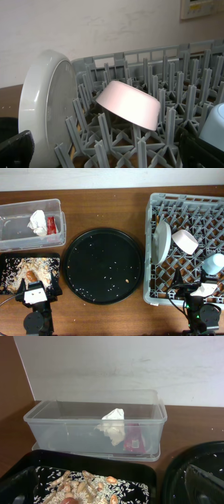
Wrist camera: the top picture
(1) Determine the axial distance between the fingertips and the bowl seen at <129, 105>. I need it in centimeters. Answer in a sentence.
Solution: Along the gripper's pointing direction, the bowl seen at <129, 105> lies ahead of the fingertips by 13.0cm.
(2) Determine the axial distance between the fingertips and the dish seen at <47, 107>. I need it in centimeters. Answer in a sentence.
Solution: Along the gripper's pointing direction, the dish seen at <47, 107> lies ahead of the fingertips by 9.8cm.
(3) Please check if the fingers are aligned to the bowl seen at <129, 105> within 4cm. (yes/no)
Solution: no
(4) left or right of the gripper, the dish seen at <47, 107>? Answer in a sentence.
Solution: For alignment with the dish seen at <47, 107>, the direction of travel is left.
